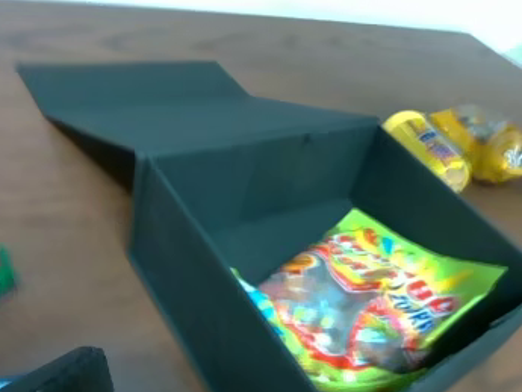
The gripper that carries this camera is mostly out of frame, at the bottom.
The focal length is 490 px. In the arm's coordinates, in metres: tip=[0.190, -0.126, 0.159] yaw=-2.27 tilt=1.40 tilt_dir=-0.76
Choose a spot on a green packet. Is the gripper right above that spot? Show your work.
Green packet: pixel (366, 297)
Spot straight below the gripper: below the image
Error right in the image ≈ 0.074 m
Error up in the image ≈ 0.162 m
Image right, in the arm's axes = (cos(yaw), sin(yaw)) = (cos(-2.27), sin(-2.27)) = (-0.644, -0.765)
Image up, in the arm's axes = (-sin(yaw), cos(yaw)) = (0.765, -0.644)
Move = error right · image right + error up · image up = 0.074 · (-0.644, -0.765) + 0.162 · (0.765, -0.644) = (0.076, -0.161) m
Goal = tip + move = (0.190, -0.126) + (0.076, -0.161) = (0.266, -0.287) m
Length of the move = √(0.076² + (-0.161)²) = 0.178 m
Lined up (within 0.02 m)? 0.178 ≥ 0.02, so no
